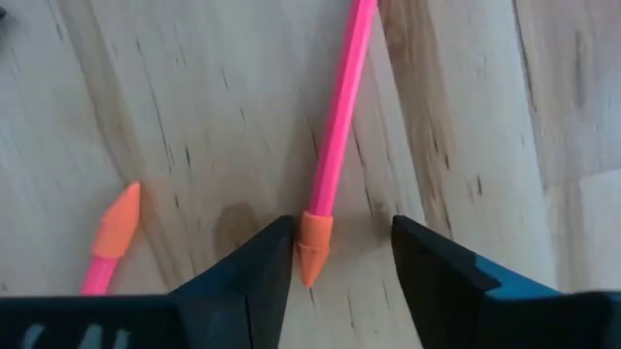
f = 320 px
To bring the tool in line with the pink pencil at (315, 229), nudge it left.
